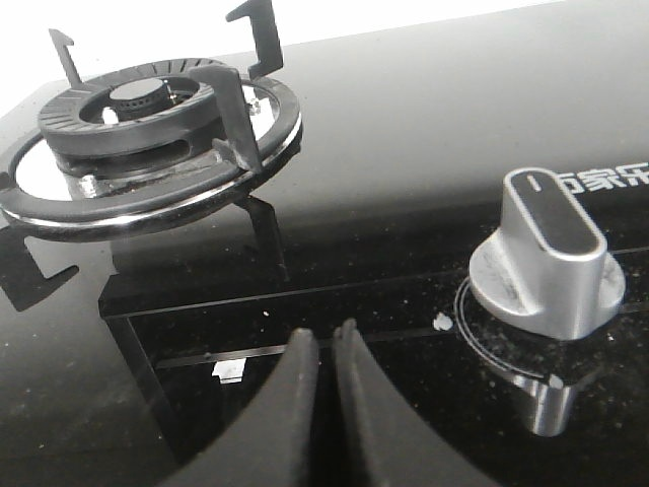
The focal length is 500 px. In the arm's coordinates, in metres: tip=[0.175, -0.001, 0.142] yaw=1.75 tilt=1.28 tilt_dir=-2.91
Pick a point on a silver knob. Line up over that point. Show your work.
Silver knob: at (543, 259)
Going straight down, the gripper lands at: (339, 446)
Offset right in the image ≈ 0.059 m
Offset up in the image ≈ 0.028 m
Image right, in the arm's axes = (cos(yaw), sin(yaw)) = (cos(1.75), sin(1.75)) = (-0.178, 0.984)
Image up, in the arm's axes = (-sin(yaw), cos(yaw)) = (-0.984, -0.178)
Move = offset right · image right + offset up · image up = 0.059 · (-0.178, 0.984) + 0.028 · (-0.984, -0.178) = (-0.038, 0.053) m
New position = tip + move = (0.175, -0.001) + (-0.038, 0.053) = (0.137, 0.052) m
Length of the move = √((-0.038)² + 0.053²) = 0.065 m
Lined up before moving (within 0.02 m)? 0.065 ≥ 0.02, so no
